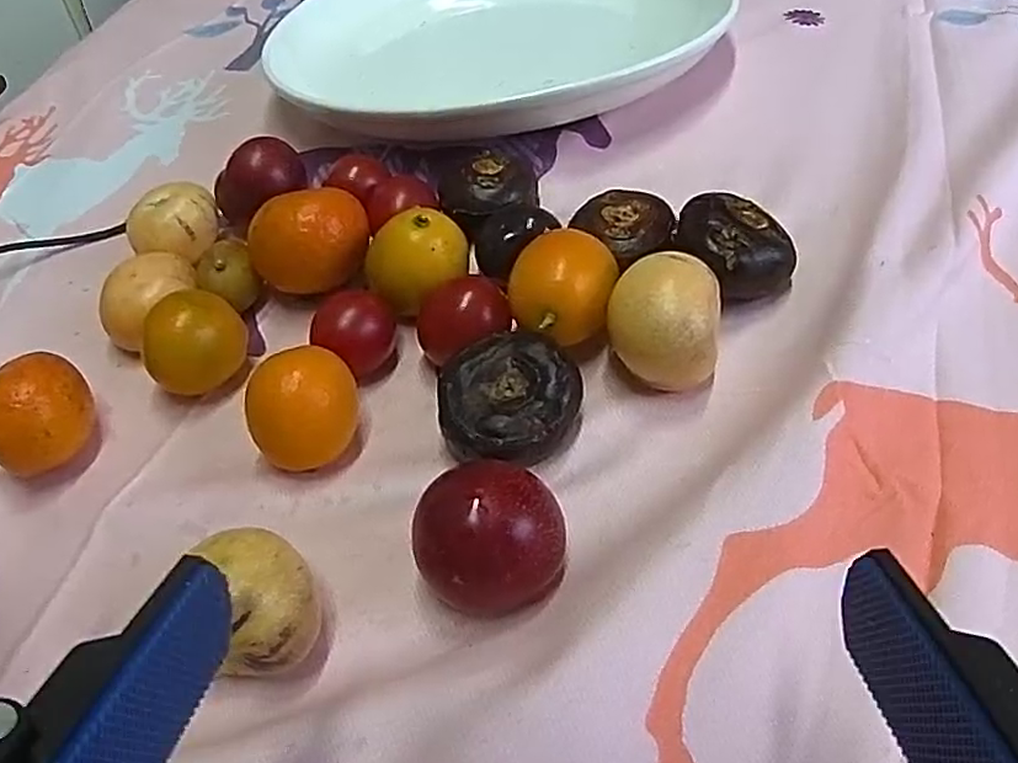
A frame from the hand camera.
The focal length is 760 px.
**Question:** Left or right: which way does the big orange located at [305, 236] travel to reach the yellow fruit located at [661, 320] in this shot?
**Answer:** right

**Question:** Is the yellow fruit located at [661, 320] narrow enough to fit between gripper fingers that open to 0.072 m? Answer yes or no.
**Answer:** yes

